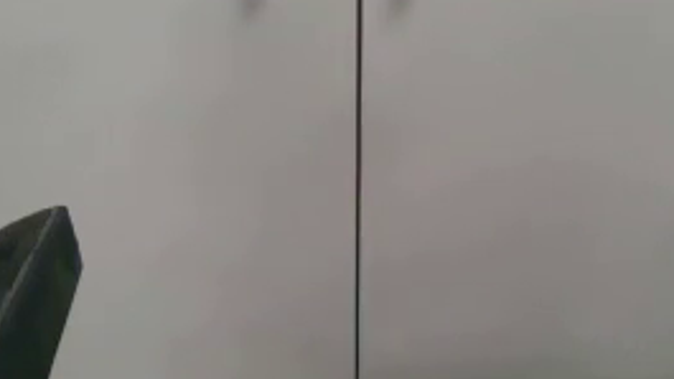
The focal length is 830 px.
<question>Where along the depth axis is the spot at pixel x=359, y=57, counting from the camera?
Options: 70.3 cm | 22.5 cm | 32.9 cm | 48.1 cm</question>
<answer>48.1 cm</answer>
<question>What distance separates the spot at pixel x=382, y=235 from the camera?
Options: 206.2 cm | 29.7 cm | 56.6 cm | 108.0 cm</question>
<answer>56.6 cm</answer>
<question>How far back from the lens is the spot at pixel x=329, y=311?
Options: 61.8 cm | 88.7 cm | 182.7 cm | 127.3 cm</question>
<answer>61.8 cm</answer>
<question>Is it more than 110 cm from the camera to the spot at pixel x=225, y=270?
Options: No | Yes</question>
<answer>No</answer>
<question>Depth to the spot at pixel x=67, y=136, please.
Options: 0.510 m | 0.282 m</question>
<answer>0.510 m</answer>
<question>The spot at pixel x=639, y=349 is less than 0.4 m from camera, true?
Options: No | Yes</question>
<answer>No</answer>
